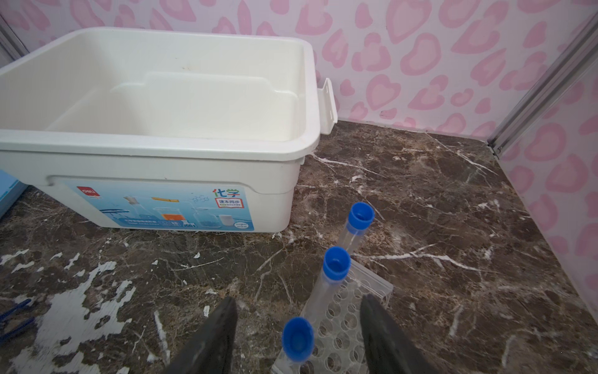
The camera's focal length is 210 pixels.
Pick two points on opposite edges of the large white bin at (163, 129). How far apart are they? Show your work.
Actual size: about 25.8 cm
Edges: (162, 228), (171, 32)
Size in pixels = sqrt((171 - 162)^2 + (228 - 32)^2) = 196 px
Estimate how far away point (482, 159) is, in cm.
43.1
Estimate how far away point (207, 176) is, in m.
0.197
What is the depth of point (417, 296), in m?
0.265
